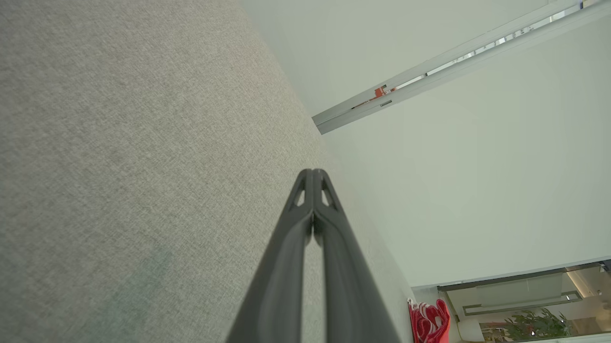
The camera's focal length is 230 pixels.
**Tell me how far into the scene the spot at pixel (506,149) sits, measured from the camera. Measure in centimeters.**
70.3 centimeters.

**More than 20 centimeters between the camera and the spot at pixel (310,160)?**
Yes.

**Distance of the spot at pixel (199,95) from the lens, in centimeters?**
It's about 21.0 centimeters away.

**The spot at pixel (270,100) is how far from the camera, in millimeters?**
Roughly 318 millimeters from the viewpoint.

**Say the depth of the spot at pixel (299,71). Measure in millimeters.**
It's roughly 706 millimeters from the lens.

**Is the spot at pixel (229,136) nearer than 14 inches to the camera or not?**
Yes.

